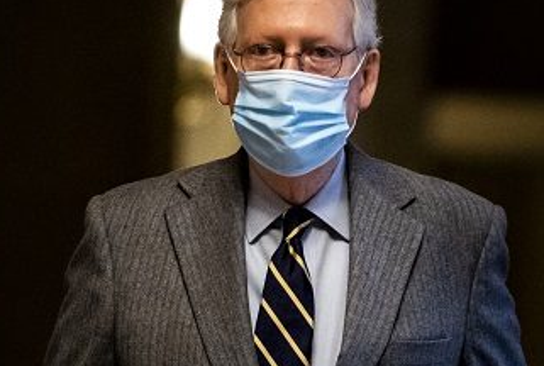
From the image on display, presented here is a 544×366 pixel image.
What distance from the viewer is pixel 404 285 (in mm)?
5829

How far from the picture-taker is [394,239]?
5876 mm

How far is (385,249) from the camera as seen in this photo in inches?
230

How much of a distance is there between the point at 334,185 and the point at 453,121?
1906 centimetres

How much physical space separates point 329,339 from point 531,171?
2217 cm

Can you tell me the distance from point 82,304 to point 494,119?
19.4 m

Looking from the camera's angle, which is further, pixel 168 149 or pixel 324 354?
pixel 168 149

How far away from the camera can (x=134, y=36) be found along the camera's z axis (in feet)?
37.3

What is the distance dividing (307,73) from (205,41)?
229 inches

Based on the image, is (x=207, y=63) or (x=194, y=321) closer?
(x=194, y=321)

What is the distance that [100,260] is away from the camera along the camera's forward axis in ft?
19.1

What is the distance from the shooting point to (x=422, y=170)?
1532cm

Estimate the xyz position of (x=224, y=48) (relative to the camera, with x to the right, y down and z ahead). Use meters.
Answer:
(-0.06, -0.16, 5.85)

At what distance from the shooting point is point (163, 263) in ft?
19.2

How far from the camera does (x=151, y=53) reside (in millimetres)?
11397

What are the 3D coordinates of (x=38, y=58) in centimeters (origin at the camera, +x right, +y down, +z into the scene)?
(-54, -29, 1111)

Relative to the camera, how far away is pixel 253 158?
19.3 feet

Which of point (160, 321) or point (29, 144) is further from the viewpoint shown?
point (29, 144)

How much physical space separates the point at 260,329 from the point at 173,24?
18.7 feet

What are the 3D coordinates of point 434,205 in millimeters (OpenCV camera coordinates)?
(205, 29, 6049)

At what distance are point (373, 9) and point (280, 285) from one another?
372 mm
